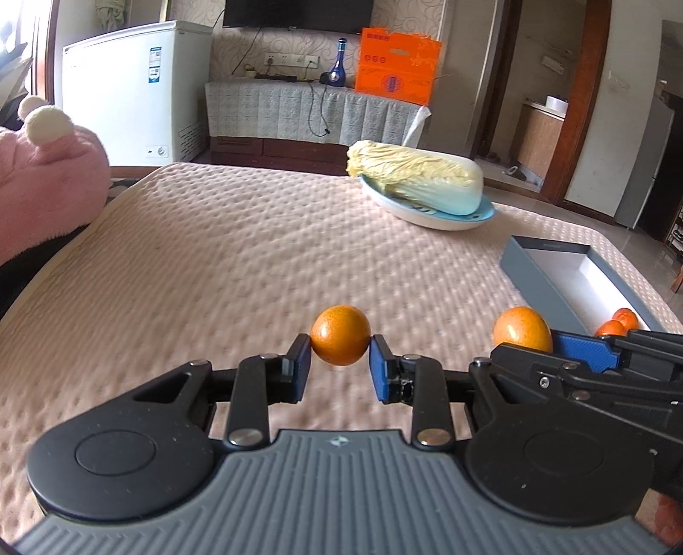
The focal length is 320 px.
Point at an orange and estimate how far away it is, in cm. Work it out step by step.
Location: (340, 334)
Edge pixels: (325, 360), (356, 308)
Size in pixels = √((356 − 325)² + (360 − 308)²) = 61 px
Physical size ≈ 3.0 cm
Depth = focal length × physical size ÷ size in pixels = 320 × 3.0 ÷ 61 = 15.7 cm
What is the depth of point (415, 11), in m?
1.51
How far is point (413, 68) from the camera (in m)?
1.39
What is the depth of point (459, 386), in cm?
9.4
